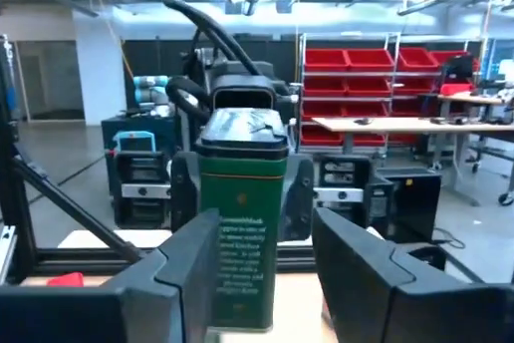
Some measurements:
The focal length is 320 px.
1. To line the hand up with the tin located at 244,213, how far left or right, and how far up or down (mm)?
Left 7 millimeters, up 1 millimeter.
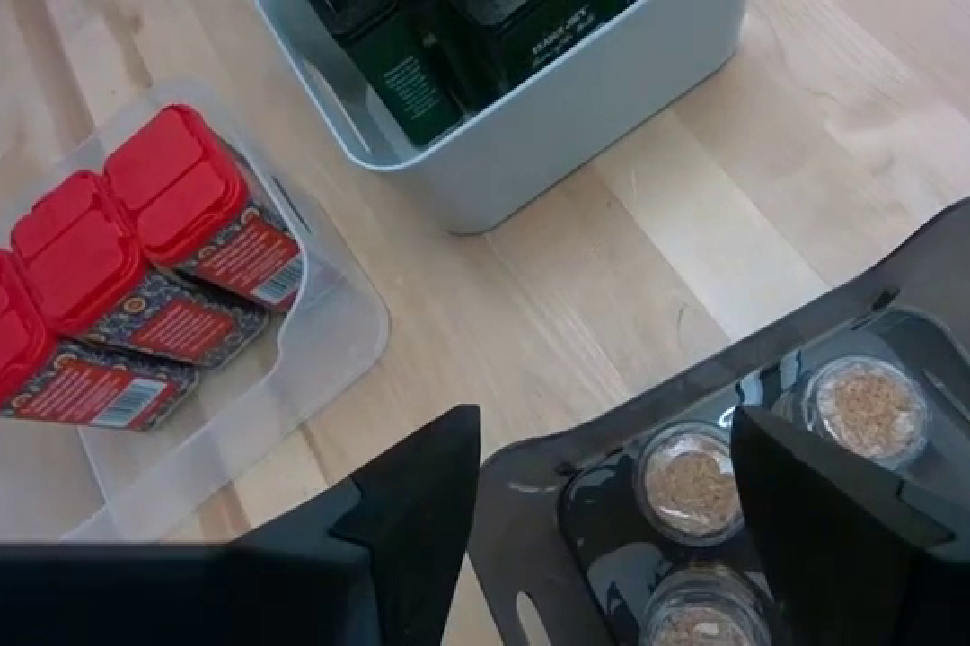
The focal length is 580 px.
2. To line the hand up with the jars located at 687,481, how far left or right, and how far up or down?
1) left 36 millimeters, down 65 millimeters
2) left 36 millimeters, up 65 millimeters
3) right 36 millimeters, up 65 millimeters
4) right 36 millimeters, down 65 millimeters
4)
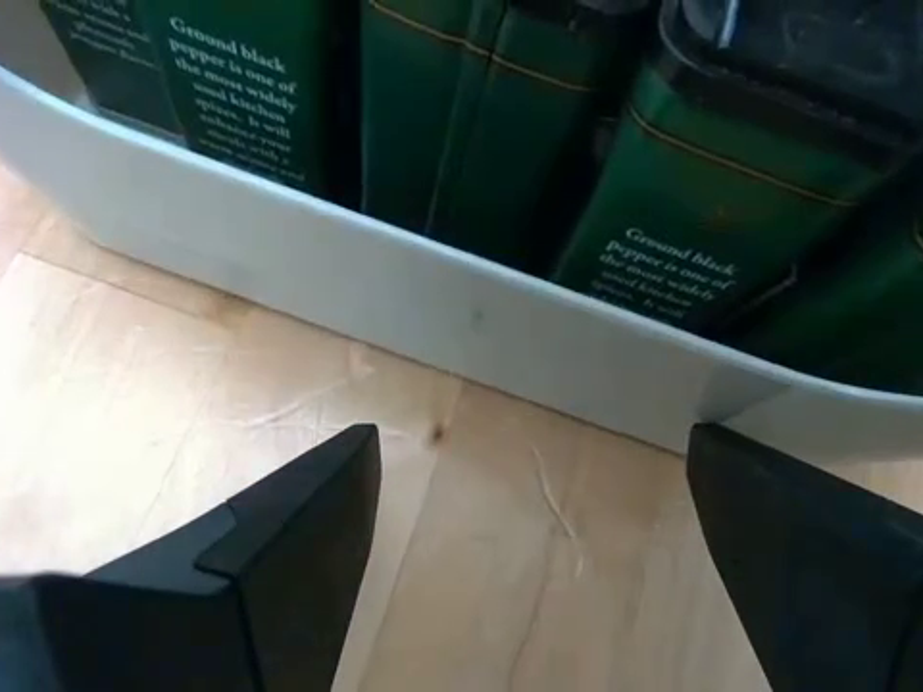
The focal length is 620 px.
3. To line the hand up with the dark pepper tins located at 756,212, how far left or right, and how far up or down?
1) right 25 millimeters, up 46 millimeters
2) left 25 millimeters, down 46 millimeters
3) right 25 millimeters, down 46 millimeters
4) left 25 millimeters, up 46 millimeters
1)
